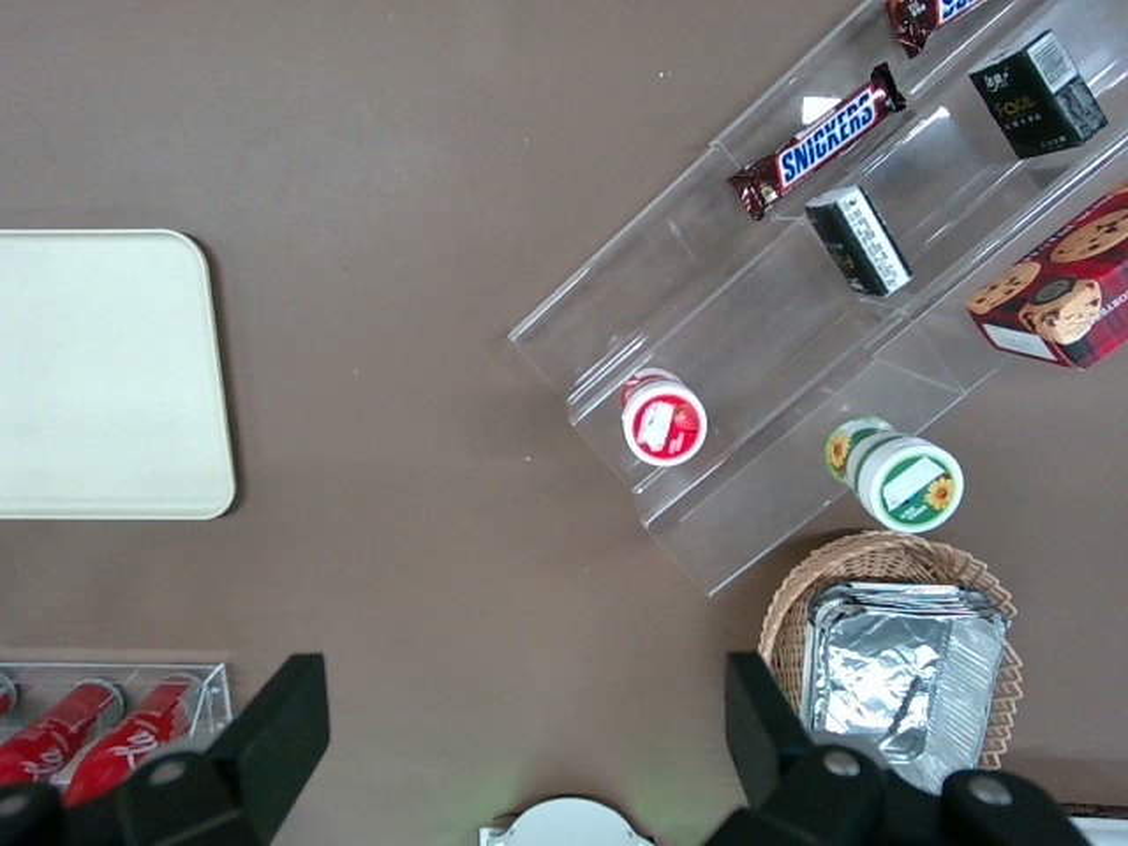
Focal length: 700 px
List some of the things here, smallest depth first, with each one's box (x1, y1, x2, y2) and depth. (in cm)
white green jar: [825, 418, 964, 532]; 37.8 cm
white red jar: [620, 368, 707, 467]; 41.2 cm
small black box: [805, 187, 911, 296]; 42.7 cm
chocolate candy bar: [728, 63, 906, 220]; 49.4 cm
clear plastic tray: [511, 0, 1128, 592]; 59.4 cm
silver foil package: [800, 583, 1008, 793]; 59.5 cm
wicker basket: [760, 532, 1022, 768]; 63.1 cm

